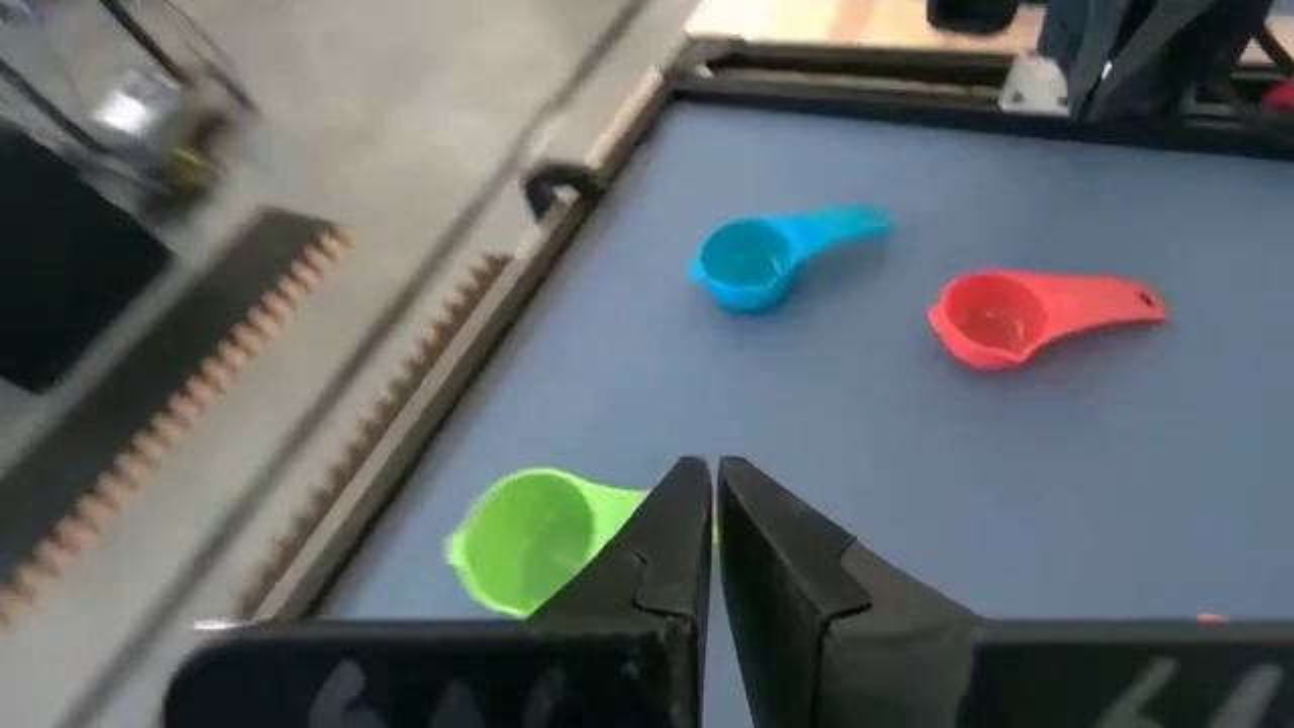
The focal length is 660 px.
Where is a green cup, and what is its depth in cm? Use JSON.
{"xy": [546, 516], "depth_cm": 37.2}
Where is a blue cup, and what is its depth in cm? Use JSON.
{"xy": [757, 251], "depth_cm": 43.9}
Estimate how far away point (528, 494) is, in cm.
36.6
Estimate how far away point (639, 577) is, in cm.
6.5
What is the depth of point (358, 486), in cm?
43.3
